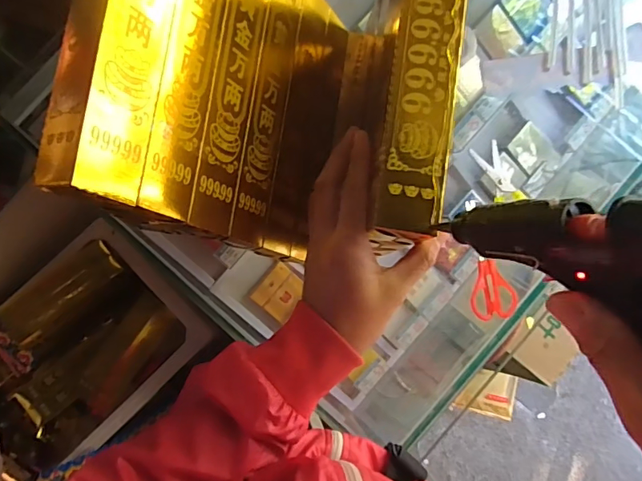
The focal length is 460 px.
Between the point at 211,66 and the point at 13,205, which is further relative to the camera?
the point at 13,205

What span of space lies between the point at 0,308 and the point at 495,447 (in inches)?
50.93

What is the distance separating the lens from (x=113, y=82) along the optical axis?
0.24 meters

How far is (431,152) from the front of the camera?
30.9cm

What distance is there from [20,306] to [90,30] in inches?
31.42

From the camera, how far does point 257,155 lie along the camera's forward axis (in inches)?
13.84

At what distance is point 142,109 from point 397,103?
0.16 m

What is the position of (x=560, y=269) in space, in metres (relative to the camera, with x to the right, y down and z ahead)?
(0.107, 0.014, 0.228)

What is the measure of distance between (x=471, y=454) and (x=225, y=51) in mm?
1336

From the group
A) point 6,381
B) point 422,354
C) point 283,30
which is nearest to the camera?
point 283,30

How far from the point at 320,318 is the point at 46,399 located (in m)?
0.80

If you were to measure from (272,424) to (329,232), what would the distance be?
0.446 feet

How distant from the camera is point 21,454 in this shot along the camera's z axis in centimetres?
89.9

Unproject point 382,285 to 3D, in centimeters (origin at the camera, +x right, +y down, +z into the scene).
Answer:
(4.0, 3.2, 32.2)

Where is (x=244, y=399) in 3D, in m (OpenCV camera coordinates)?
(-0.052, 0.106, 0.295)

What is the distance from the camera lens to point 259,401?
29.4 cm

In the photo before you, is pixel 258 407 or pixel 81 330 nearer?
pixel 258 407

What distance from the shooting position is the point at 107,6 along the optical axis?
0.768 ft

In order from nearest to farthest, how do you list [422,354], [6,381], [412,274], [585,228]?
[585,228], [412,274], [422,354], [6,381]

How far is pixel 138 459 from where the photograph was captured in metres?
0.28

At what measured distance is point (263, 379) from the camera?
0.30 m

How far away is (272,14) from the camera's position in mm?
360

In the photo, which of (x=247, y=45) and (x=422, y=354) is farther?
(x=422, y=354)
